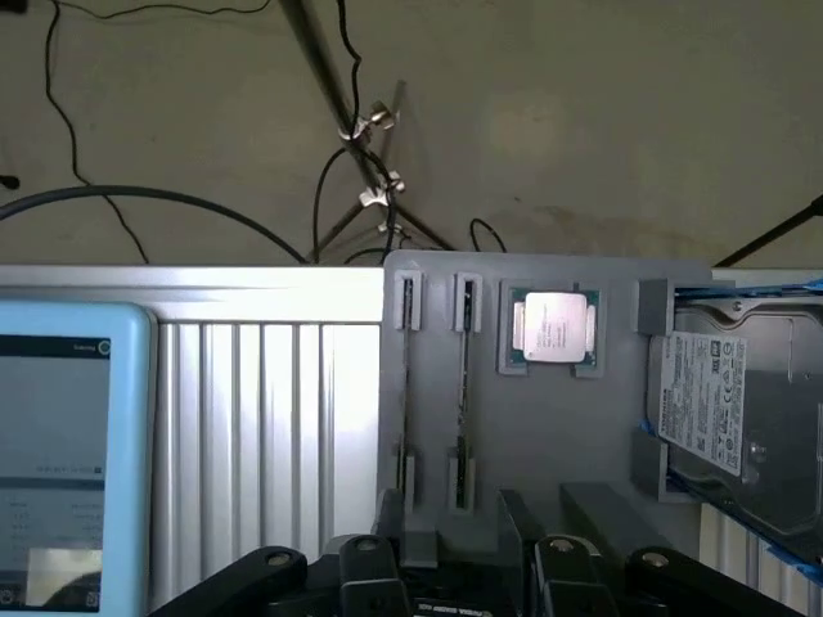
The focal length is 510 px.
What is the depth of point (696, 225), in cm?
117.1
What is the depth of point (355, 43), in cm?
118.2
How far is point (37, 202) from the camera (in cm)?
35.2
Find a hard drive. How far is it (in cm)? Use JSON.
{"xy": [736, 375], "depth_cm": 22.7}
